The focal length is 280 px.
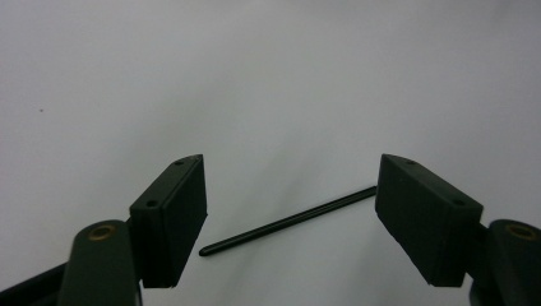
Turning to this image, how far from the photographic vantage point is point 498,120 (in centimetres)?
18.9

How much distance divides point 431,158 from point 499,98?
71mm

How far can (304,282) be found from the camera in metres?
0.16

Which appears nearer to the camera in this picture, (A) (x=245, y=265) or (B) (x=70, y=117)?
(A) (x=245, y=265)

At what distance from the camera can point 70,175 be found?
0.622ft

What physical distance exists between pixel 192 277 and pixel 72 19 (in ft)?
0.79

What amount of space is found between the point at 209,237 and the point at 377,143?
12.5 cm

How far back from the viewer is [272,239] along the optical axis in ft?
0.55

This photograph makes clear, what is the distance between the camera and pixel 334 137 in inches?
7.48

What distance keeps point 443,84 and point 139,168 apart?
0.22 metres

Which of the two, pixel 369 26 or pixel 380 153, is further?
pixel 369 26

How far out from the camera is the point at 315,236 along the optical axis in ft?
0.55

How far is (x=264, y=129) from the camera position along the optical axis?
0.638 ft

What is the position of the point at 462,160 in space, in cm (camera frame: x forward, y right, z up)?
(18.0, 12.6, -0.4)

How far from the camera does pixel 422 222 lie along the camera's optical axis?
7.6cm

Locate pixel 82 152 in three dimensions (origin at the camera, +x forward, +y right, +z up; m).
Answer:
(0.195, -0.134, 0.001)

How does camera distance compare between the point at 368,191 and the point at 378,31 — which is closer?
the point at 368,191
